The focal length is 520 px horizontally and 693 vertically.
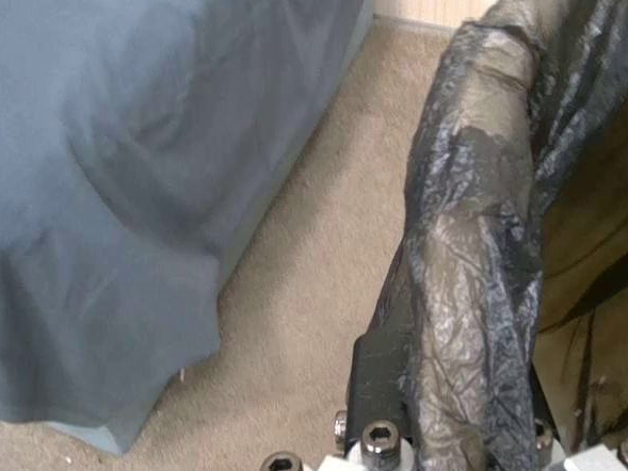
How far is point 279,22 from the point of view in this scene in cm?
63.3

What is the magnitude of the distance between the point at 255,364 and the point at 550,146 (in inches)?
21.21

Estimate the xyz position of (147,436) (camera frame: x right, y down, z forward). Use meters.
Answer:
(-0.189, 0.175, 0.621)

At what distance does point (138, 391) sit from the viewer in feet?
1.619

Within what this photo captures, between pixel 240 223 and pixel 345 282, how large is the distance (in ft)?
0.559

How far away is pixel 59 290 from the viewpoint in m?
0.423

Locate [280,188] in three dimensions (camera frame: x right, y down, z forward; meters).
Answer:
(-0.048, -0.055, 0.833)

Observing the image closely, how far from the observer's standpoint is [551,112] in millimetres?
154

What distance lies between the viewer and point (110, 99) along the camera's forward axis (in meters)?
0.456

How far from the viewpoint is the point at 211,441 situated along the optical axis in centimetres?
60.5

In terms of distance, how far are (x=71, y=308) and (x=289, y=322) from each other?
0.300 meters

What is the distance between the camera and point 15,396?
42.3cm

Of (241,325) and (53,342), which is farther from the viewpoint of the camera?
(241,325)

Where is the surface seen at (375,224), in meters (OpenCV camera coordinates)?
(0.094, -0.012, 0.767)

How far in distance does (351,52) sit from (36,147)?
0.676 meters

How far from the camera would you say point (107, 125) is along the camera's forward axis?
0.446 m

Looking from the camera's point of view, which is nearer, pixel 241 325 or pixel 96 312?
pixel 96 312

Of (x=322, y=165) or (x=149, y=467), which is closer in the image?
(x=149, y=467)

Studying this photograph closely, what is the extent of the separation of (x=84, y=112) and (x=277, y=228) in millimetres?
373

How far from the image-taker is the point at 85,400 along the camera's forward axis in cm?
47.9

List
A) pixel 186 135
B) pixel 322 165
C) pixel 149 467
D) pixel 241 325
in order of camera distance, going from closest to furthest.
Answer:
1. pixel 186 135
2. pixel 149 467
3. pixel 241 325
4. pixel 322 165

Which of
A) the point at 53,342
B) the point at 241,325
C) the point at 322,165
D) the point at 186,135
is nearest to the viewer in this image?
the point at 53,342

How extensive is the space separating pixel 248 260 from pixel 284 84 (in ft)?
0.659
